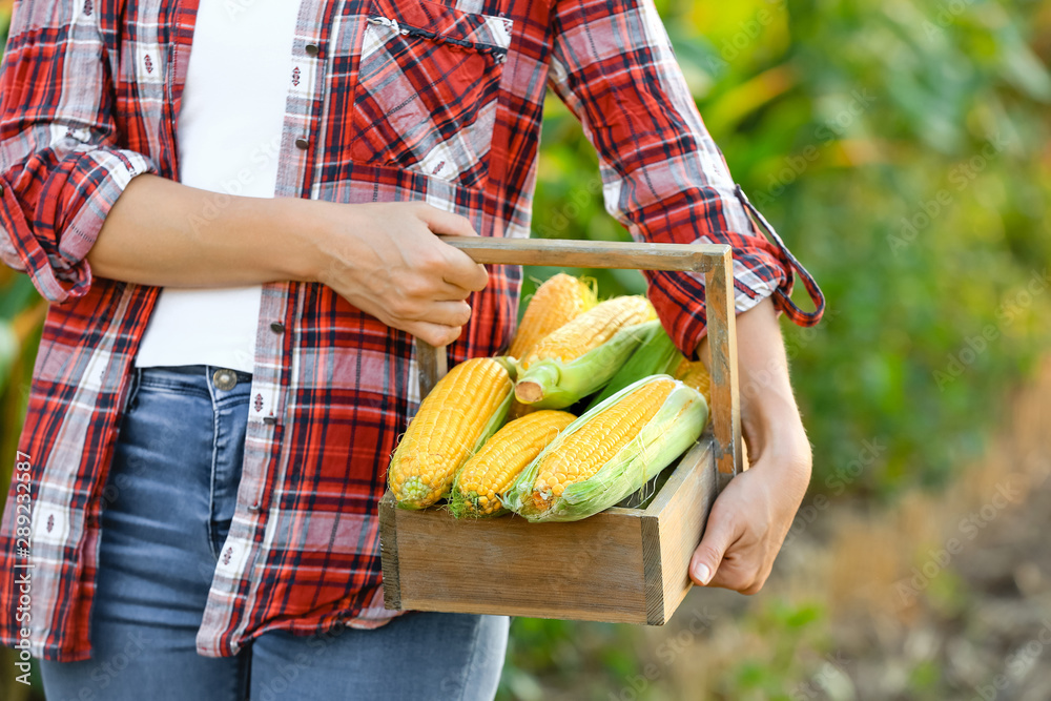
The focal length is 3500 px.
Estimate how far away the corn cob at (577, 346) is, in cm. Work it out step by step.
Endpoints: (515, 397), (655, 310)
Real size ≈ 11.9 cm
Apparent size = √((655 - 515)² + (397 - 310)²) = 165 px
Distance from the camera = focal length × real size / apparent size = 3500 × 11.9 / 165 = 252.4 cm
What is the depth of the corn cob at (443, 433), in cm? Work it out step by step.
Endpoints: (505, 357), (394, 496)
Real size ≈ 12.4 cm
Apparent size = √((505 - 394)² + (496 - 357)²) = 178 px
Distance from the camera = focal length × real size / apparent size = 3500 × 12.4 / 178 = 243.8 cm
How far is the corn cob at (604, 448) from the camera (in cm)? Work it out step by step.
Endpoints: (526, 519), (693, 389)
Real size ≈ 14.6 cm
Apparent size = √((693 - 526)² + (519 - 389)²) = 212 px
Distance from the camera = focal length × real size / apparent size = 3500 × 14.6 / 212 = 241.0 cm
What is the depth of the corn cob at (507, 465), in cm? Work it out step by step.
Endpoints: (545, 409), (463, 517)
Real size ≈ 9.3 cm
Apparent size = √((545 - 463)² + (517 - 409)²) = 136 px
Distance from the camera = focal length × real size / apparent size = 3500 × 9.3 / 136 = 239.3 cm
